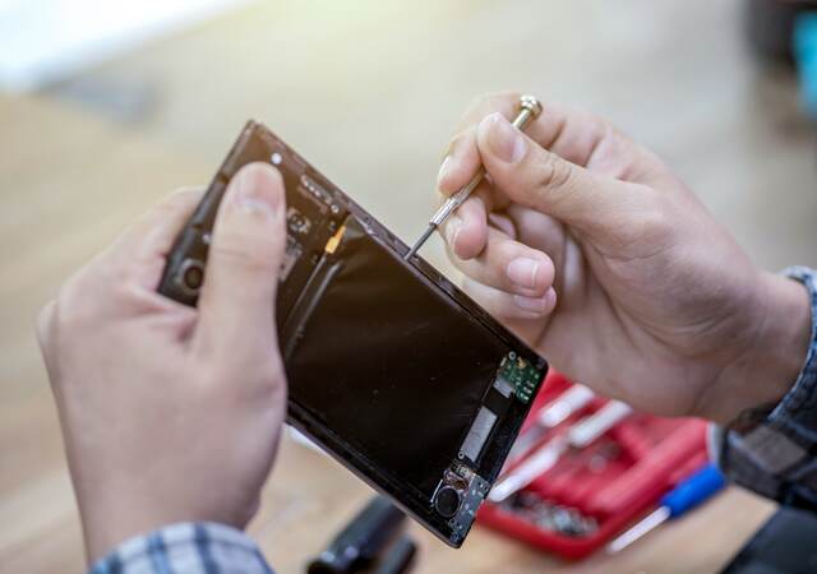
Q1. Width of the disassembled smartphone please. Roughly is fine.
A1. Around 70 mm across.

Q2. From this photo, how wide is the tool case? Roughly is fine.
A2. Probably around 91 mm.

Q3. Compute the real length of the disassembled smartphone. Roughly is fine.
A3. 137 mm end to end.

